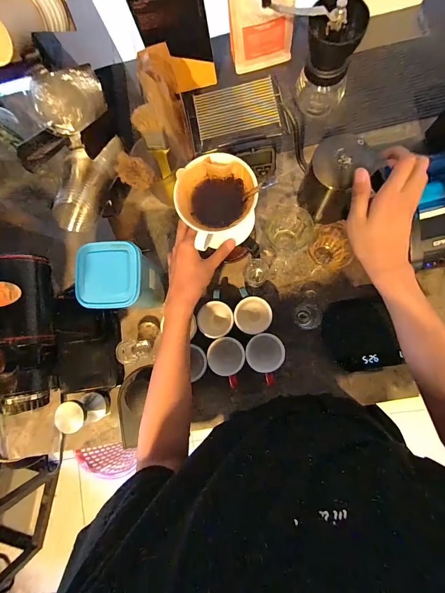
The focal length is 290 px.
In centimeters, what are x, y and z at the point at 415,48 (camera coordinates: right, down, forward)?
(40.7, -52.4, 62.0)

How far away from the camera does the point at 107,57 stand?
60.4cm

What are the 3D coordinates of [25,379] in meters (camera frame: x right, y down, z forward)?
(-0.264, 0.111, 0.392)

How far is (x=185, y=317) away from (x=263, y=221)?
25.8 cm

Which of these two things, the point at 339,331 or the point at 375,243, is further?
the point at 339,331

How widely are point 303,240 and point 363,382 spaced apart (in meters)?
0.279

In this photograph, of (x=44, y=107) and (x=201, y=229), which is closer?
(x=201, y=229)

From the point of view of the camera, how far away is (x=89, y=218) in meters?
0.458

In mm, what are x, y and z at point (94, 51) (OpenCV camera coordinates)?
(-256, -491, 588)

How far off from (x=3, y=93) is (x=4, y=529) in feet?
5.309

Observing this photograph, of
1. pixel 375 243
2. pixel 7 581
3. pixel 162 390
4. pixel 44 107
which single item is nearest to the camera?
pixel 375 243

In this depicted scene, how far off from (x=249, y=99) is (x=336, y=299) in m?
0.413

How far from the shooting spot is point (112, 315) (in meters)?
0.564

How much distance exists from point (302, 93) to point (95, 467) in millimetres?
1335

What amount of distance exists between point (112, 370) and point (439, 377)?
517 millimetres

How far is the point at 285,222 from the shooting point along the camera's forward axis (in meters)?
0.564

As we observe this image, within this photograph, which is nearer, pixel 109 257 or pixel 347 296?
pixel 109 257

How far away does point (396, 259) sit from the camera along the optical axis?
36.1 centimetres

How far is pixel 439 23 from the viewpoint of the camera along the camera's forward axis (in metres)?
0.587

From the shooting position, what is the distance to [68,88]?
447 mm

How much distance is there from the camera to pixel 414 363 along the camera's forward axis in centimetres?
37.7

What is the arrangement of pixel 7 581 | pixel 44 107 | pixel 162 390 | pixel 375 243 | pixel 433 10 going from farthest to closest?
pixel 7 581
pixel 433 10
pixel 44 107
pixel 162 390
pixel 375 243

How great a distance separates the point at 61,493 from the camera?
1374 mm
